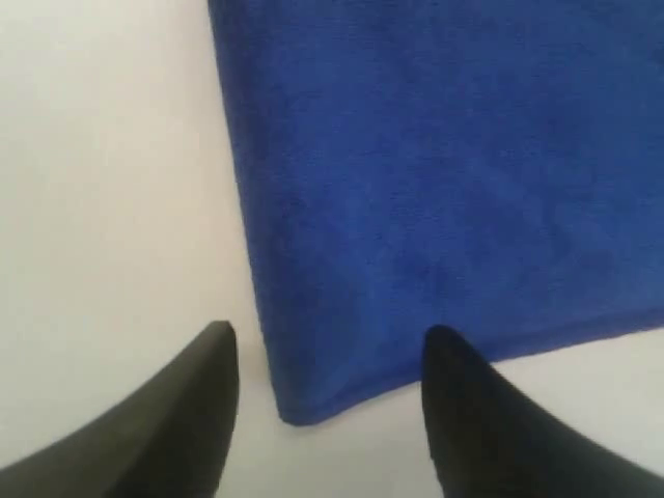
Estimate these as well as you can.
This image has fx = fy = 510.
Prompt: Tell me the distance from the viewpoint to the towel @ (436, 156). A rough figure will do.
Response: Approximately 15 cm

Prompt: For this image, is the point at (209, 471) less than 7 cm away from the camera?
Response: No

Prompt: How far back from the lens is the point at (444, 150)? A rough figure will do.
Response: Approximately 15 cm

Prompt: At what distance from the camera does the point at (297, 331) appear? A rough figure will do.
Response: Approximately 14 cm

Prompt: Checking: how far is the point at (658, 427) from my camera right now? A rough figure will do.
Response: Approximately 18 cm

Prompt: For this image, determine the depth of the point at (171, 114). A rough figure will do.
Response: Approximately 14 cm

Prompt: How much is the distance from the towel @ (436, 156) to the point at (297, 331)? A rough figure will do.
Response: Approximately 7 cm

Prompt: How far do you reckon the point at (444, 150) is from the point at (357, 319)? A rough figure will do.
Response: Approximately 6 cm

